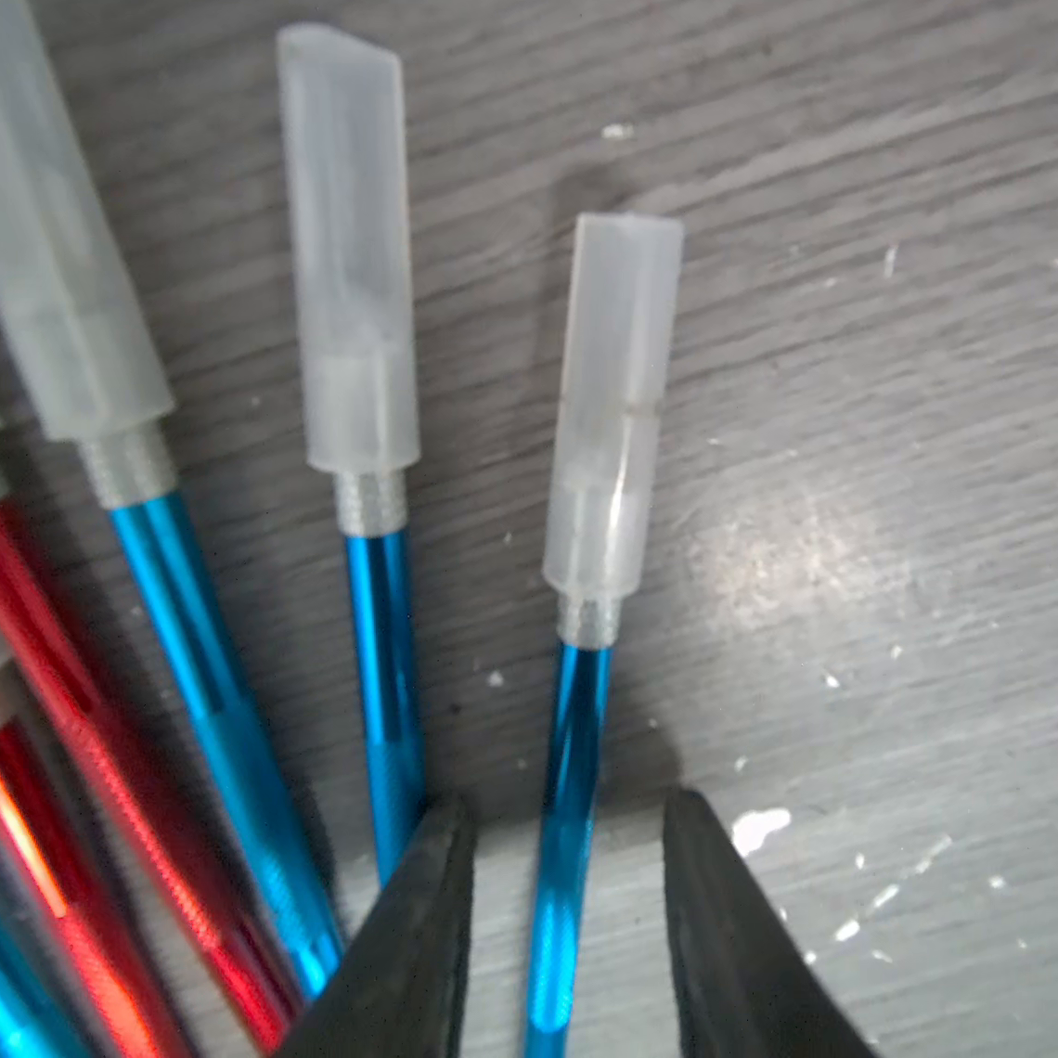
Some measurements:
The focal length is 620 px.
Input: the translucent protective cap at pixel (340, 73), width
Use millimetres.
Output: 12 millimetres or so.
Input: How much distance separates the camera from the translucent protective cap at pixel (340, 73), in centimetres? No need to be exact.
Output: Depth: 6 centimetres.
